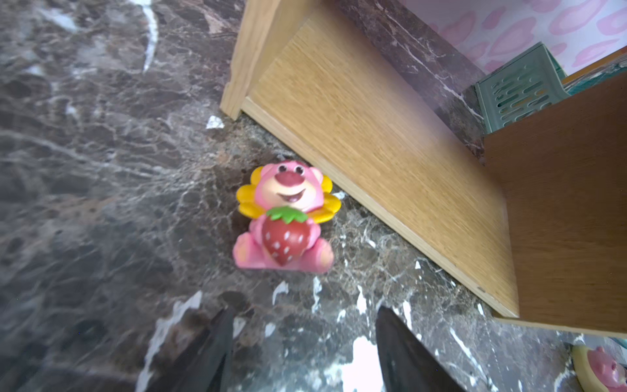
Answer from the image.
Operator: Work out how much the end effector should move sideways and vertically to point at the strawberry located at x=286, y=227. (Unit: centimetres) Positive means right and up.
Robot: [-0.9, 3.2]
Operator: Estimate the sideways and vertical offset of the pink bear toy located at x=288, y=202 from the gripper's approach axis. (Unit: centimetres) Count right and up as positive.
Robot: [-0.9, 3.6]
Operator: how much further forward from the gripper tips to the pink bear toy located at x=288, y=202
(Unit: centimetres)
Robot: 3.4
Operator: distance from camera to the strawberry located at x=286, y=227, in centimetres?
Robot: 9.8
